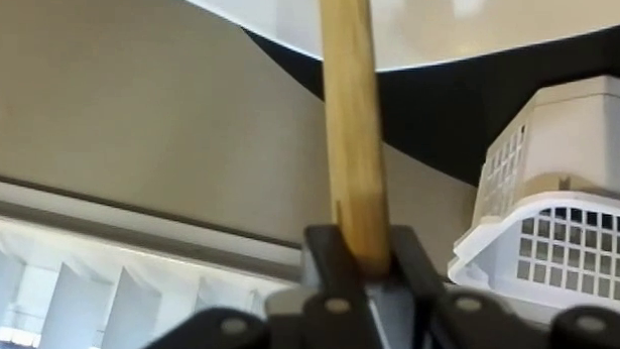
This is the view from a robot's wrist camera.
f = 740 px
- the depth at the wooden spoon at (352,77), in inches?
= 6.5
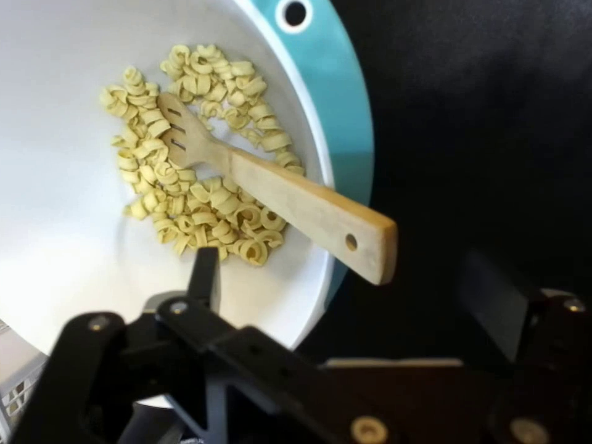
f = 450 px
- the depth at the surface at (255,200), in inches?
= 14.8
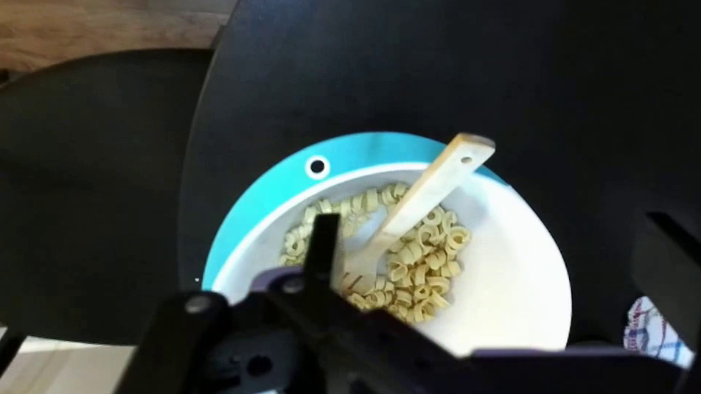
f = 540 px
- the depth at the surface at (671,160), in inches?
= 21.6
